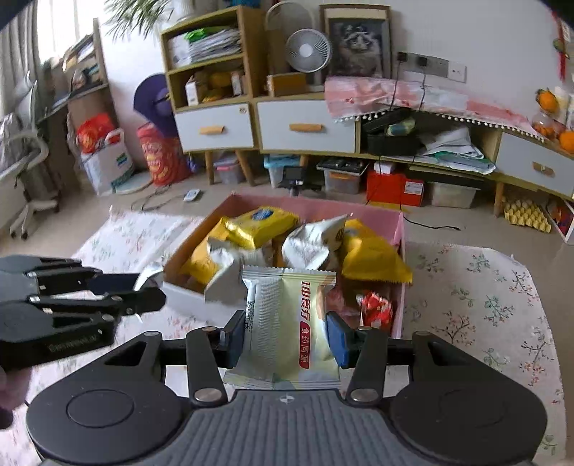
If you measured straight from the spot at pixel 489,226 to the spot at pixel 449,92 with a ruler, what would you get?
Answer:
54.8 centimeters
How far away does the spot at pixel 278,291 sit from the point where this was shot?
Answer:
14.9 centimeters
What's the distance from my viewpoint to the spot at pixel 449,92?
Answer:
69.8 centimeters
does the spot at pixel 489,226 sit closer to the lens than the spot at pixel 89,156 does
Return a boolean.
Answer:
true
